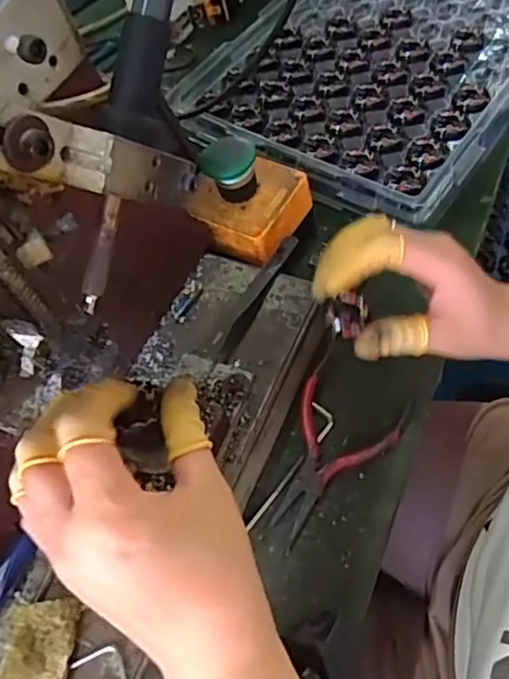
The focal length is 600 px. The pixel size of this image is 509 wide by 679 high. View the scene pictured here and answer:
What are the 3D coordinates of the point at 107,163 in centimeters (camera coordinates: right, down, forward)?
(-4.9, -6.0, 21.0)

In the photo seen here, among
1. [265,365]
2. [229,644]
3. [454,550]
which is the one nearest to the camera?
[229,644]

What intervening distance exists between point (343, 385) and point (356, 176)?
0.549ft

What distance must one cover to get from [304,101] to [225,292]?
21.7cm

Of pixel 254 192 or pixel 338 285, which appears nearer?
pixel 338 285

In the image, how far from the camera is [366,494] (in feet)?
1.25

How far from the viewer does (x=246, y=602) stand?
0.26 meters

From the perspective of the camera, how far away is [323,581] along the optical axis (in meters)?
0.36

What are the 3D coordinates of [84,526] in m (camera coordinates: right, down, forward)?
(-0.063, 0.070, 0.242)

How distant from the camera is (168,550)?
0.25m

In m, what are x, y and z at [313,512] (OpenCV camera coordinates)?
(0.038, 0.107, 0.380)

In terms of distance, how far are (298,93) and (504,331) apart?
29.7 centimetres

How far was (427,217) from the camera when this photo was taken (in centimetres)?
44.2

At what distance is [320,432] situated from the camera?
0.40m

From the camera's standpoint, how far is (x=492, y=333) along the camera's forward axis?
1.188 feet

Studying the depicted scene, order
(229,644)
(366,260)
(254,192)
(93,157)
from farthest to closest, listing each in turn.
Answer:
(254,192), (366,260), (229,644), (93,157)

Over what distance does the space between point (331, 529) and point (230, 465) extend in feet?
0.26

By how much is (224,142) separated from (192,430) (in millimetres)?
221

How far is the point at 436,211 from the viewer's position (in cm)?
44.2

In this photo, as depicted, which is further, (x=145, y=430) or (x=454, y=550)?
(x=454, y=550)

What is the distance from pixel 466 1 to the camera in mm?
571

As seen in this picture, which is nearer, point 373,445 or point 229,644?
point 229,644

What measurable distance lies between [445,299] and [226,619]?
20.8 cm
